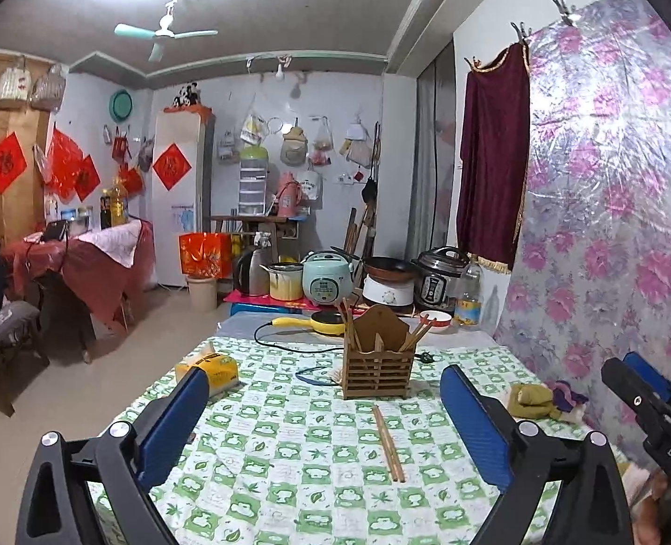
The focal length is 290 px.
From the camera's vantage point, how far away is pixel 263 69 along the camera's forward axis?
7.284 feet

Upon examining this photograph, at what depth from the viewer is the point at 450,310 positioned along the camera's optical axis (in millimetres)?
1189

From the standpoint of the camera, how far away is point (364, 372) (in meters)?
0.573

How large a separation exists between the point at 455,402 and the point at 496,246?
3.828 ft

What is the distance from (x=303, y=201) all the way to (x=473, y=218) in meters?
1.681

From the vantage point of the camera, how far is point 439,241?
265.0 cm

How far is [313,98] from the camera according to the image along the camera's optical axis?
2424mm

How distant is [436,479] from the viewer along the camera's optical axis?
1.126 feet

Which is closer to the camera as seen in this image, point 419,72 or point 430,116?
point 419,72

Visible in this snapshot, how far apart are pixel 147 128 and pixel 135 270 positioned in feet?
6.061

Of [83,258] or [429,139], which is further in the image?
[429,139]

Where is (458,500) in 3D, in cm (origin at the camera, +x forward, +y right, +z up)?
(29.3, 18.5, -32.8)

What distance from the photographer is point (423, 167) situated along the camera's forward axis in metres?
2.475

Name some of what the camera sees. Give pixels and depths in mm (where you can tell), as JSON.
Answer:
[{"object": "black cord", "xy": [271, 345]}, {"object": "yellow tissue pack", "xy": [207, 369]}, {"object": "slatted wooden utensil holder", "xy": [379, 355], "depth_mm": 566}]

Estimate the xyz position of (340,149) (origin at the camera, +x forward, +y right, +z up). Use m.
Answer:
(2.560, 0.051, 1.165)

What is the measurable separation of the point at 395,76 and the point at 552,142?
2095 millimetres

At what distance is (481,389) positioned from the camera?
60.2 centimetres

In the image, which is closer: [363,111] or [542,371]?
[542,371]
